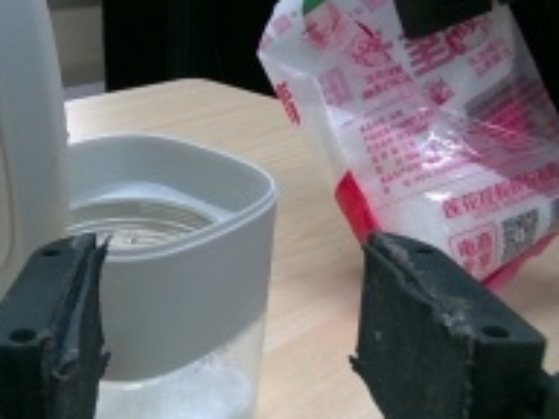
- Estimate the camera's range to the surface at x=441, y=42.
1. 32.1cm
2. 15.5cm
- 1
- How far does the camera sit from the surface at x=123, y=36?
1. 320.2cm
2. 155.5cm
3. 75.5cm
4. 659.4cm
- 2
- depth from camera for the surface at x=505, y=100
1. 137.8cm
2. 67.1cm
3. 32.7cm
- 3
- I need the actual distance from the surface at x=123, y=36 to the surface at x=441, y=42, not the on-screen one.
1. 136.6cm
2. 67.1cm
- 1
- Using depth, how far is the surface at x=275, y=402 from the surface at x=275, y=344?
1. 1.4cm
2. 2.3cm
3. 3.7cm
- 3
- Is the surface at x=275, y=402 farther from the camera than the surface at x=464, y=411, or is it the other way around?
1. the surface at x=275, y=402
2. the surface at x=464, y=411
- 1
